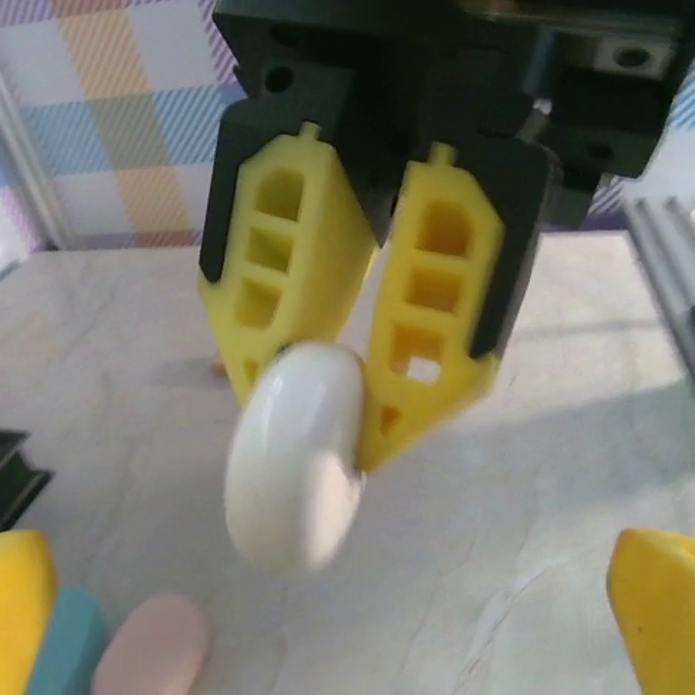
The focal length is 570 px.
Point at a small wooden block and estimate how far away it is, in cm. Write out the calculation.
Pixel: (155, 655)
Endpoints: (110, 644), (207, 644)
Span in the image = 207 - 110 = 97 px
Real span ≈ 4.6 cm
Distance = focal length * real span / span in the image = 570 * 4.6 / 97 = 27.0 cm
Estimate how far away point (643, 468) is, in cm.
33.6
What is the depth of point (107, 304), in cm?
59.9
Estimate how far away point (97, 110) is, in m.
0.692
